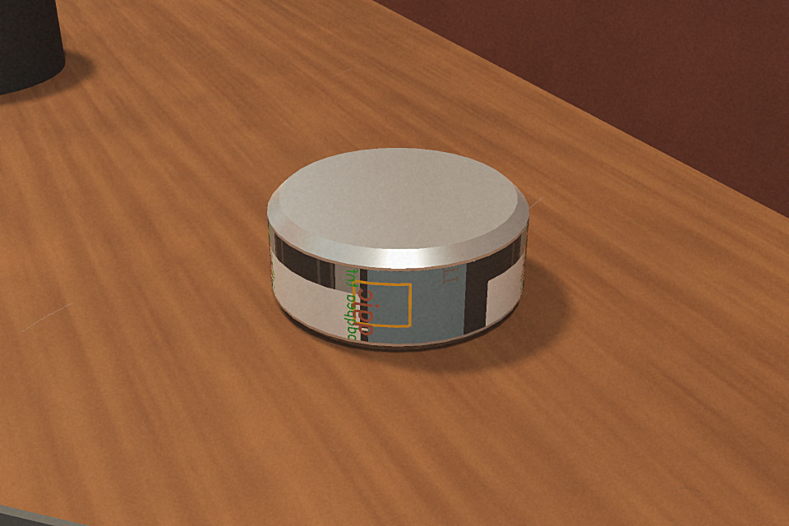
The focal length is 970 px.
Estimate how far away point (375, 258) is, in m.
0.281
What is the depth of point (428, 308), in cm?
28.8
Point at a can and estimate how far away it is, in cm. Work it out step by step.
Position in the image: (398, 247)
Endpoints: (269, 249), (526, 249)
Apparent size = 526 - 269 = 257 px
Real size ~ 8.1 cm
Depth = focal length * real size / apparent size = 970 * 8.1 / 257 = 30.6 cm
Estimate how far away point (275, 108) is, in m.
0.484
